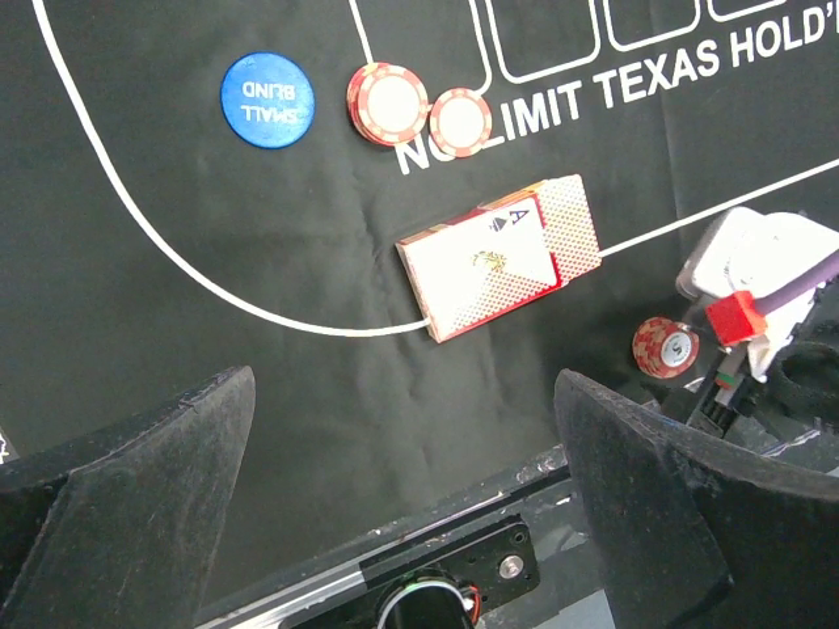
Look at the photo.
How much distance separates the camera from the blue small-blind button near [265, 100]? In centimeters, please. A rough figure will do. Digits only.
28
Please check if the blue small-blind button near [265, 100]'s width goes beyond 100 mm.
no
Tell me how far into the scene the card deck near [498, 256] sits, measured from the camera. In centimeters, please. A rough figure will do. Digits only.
32
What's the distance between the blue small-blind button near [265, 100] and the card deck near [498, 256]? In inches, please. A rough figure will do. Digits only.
6
